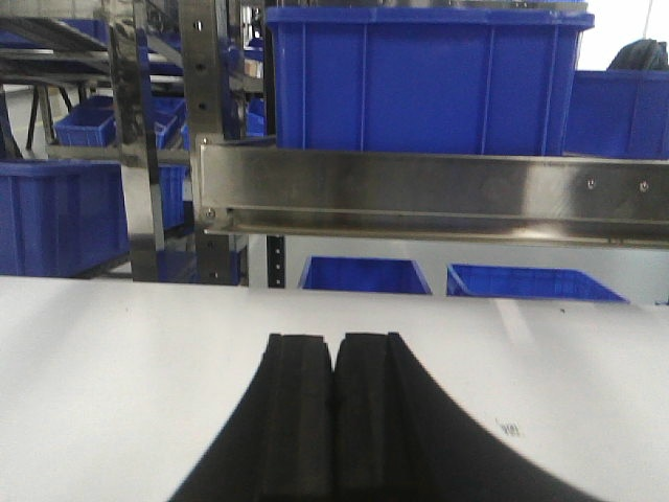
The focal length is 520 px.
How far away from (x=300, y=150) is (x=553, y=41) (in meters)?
0.296

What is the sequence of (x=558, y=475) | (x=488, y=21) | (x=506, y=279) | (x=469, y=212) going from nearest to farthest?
(x=558, y=475)
(x=488, y=21)
(x=469, y=212)
(x=506, y=279)

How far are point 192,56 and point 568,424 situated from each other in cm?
59.2

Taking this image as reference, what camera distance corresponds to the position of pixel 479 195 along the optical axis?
58.8cm

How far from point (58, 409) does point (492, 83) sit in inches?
21.01

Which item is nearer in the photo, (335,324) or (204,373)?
(204,373)

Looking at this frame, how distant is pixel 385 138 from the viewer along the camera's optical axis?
1.963 ft

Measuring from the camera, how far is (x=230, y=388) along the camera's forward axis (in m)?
0.470

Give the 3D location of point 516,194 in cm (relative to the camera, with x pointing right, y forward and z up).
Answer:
(20.6, 58.6, 4.5)

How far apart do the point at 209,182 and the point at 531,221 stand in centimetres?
37.5

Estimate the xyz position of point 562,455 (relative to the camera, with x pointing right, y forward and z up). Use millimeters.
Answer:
(178, 408, -173)

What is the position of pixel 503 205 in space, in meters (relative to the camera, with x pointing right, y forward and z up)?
(0.192, 0.590, 0.033)

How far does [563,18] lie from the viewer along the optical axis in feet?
1.804

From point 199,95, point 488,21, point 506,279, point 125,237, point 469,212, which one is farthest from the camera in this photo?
point 506,279

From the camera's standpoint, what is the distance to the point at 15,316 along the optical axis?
578 millimetres

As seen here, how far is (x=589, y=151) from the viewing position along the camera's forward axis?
1.064 m

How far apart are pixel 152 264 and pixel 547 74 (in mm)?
571

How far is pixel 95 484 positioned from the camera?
36.6 centimetres

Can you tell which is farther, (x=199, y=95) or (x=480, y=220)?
(x=199, y=95)

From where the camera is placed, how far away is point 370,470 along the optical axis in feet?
0.250

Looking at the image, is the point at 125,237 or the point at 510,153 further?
the point at 125,237

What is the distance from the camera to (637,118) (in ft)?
3.501

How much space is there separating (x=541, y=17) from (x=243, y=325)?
0.458 m
